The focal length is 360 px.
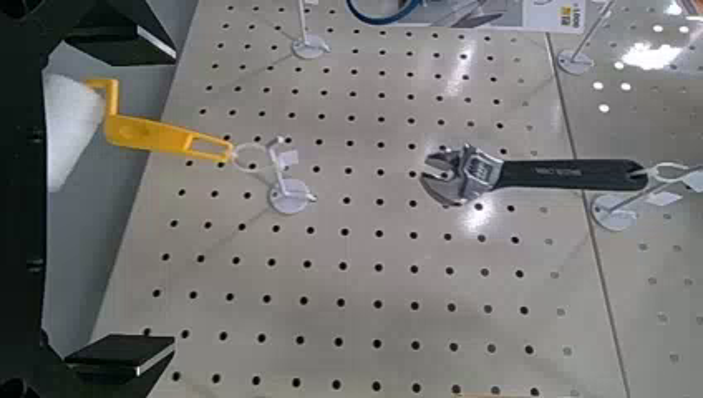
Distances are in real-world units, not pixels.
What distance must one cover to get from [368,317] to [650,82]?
0.384 meters

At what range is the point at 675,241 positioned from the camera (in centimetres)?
30.7

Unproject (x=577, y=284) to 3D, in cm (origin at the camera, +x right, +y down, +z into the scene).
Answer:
(18.3, 6.8, 29.0)

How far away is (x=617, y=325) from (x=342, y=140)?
274mm

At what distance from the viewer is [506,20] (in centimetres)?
30.1

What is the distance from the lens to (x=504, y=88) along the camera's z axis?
0.367 meters

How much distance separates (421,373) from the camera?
26.2cm

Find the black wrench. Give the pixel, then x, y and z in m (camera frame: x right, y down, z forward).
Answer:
(531, 173), at (0.114, -0.018, 0.229)

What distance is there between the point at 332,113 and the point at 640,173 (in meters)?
0.248

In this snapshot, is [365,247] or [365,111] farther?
[365,111]

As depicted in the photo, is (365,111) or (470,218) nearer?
(470,218)

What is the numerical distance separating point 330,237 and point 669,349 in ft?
0.904

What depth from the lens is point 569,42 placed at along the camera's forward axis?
0.395 m

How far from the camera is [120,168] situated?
35.5cm

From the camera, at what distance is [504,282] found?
289mm

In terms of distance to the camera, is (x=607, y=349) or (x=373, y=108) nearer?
(x=607, y=349)

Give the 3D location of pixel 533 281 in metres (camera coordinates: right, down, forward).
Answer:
(0.146, 0.065, 0.291)

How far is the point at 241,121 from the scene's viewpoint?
0.344m
